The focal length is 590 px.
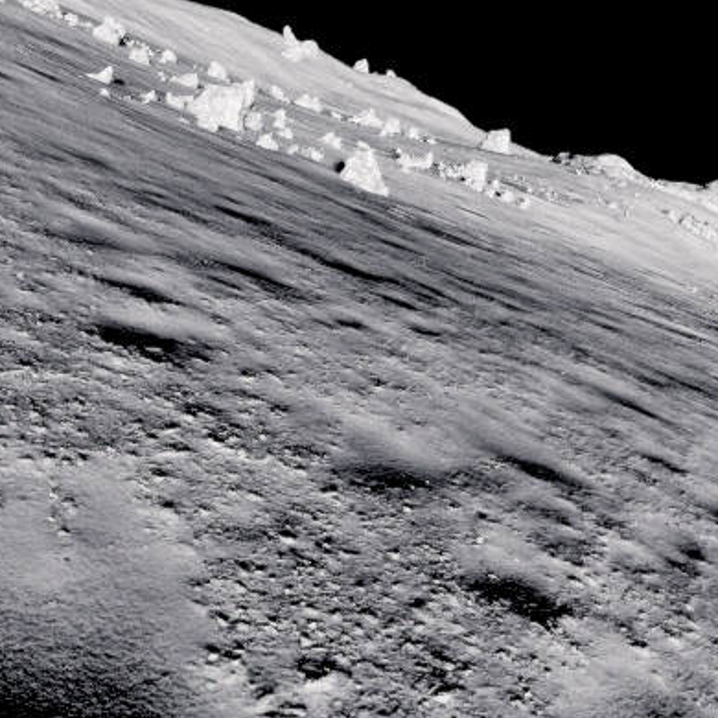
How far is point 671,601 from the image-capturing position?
384 centimetres

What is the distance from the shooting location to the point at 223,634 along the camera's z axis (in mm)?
2380

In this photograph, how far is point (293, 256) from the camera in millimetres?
8788

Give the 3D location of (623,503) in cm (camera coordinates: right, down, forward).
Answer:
(236, 130, 506)

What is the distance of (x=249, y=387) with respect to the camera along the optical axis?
4505 millimetres

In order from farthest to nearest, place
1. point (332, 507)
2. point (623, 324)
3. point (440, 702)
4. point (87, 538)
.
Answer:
point (623, 324)
point (332, 507)
point (87, 538)
point (440, 702)

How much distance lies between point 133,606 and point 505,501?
2800mm

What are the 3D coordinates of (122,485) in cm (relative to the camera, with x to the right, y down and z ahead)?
(-120, 65, 301)

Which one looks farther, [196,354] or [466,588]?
[196,354]

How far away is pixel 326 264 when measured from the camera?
9.16 m

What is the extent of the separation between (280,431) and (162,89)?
25.4 meters

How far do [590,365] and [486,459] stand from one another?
564 cm

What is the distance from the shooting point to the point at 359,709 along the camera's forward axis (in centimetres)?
226

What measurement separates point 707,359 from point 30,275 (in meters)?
16.1

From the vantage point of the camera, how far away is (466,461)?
4.69m

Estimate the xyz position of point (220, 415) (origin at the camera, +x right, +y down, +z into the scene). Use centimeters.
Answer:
(-92, 39, 398)

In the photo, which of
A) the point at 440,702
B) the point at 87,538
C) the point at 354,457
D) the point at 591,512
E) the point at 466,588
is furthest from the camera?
the point at 591,512

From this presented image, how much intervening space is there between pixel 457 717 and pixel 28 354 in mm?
3286

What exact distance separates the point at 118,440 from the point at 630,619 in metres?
3.26

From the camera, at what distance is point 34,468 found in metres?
2.90

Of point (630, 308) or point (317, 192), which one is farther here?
point (630, 308)

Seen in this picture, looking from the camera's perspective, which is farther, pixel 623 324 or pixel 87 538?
pixel 623 324

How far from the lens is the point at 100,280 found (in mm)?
5346
